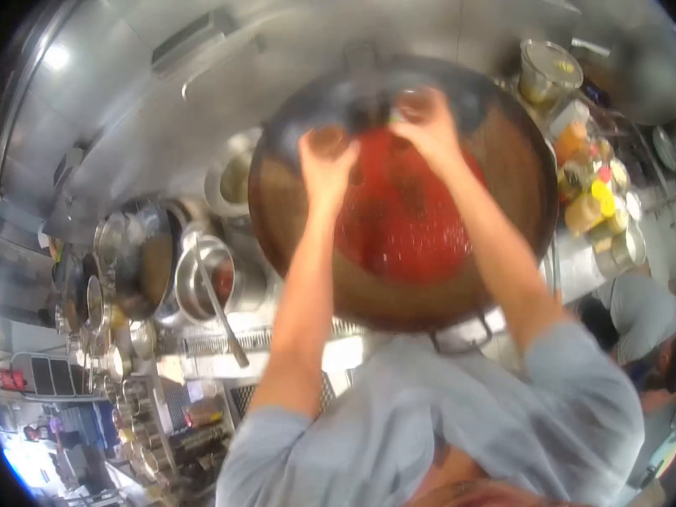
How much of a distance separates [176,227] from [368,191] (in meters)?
0.685

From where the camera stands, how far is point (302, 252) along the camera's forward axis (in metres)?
0.372

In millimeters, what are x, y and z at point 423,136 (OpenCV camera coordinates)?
(118, -164, 323)

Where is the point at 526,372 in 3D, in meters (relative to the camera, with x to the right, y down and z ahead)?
(0.189, 0.121, 0.191)

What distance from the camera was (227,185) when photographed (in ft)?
2.820

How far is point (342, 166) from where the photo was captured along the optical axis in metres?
0.369

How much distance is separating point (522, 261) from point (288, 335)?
1.076 feet

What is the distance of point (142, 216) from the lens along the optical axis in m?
0.802

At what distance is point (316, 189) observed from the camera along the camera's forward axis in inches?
14.76

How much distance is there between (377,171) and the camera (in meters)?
0.601

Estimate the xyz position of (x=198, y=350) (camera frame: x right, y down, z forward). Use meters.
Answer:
(-0.546, 0.373, 0.853)

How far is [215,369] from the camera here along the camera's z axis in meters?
0.765

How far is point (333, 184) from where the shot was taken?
369 millimetres

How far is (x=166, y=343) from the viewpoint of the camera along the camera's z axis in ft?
2.890
